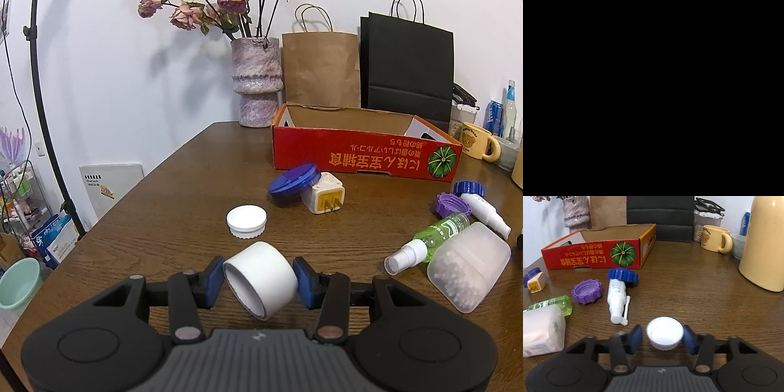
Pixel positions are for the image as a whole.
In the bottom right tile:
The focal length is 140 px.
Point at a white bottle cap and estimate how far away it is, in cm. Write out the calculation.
Position in the image: (665, 335)
Edges: (657, 349), (670, 317)
Span in the image = √((670 - 657)² + (349 - 317)²) = 35 px
True span ≈ 3.4 cm
Depth = focal length × true span / span in the image = 140 × 3.4 / 35 = 13.6 cm
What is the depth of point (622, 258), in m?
0.291
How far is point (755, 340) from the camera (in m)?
0.155
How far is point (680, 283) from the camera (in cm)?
26.4
